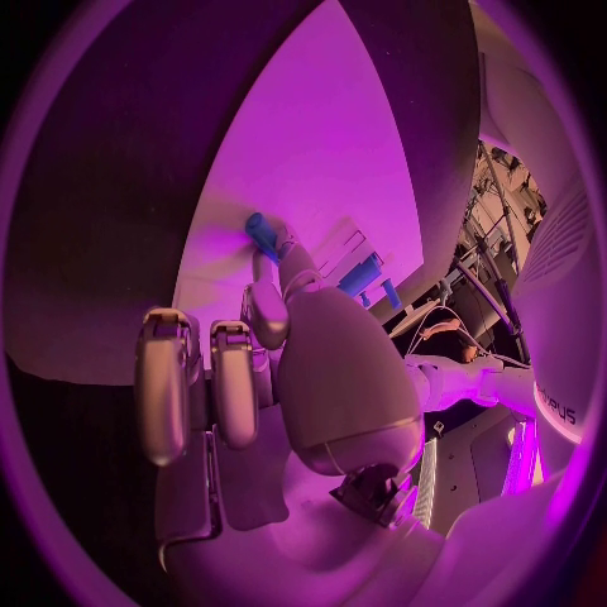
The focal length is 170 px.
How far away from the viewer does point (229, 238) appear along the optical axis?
112 millimetres

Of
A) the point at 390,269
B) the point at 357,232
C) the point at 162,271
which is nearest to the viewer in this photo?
the point at 162,271

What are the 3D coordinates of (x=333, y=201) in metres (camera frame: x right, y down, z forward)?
(0.026, -0.063, 0.122)

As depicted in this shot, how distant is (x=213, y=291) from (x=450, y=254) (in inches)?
22.74

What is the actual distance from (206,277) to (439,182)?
0.263 meters

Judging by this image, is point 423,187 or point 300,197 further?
point 423,187

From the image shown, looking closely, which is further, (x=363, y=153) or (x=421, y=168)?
(x=421, y=168)

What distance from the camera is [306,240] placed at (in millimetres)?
144

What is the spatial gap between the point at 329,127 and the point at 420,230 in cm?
20.7

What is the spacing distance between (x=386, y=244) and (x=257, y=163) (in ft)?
0.586

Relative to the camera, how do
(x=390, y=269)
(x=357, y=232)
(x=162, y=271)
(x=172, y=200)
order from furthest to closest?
(x=390, y=269) → (x=357, y=232) → (x=162, y=271) → (x=172, y=200)

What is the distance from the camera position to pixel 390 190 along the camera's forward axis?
5.13 inches

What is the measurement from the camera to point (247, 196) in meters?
0.094

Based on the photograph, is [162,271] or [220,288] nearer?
[162,271]

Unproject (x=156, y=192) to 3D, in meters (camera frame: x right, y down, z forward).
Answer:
(-0.081, -0.050, 0.069)

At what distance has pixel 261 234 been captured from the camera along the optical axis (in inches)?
4.32

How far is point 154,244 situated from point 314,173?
0.114 m

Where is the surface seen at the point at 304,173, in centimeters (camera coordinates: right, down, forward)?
(0.3, -6.6, 9.7)

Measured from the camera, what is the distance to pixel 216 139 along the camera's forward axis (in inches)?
2.58

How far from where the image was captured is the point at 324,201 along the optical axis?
119mm

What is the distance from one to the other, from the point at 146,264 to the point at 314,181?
13.1 cm

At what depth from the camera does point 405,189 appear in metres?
0.134

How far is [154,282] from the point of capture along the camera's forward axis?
0.110 metres
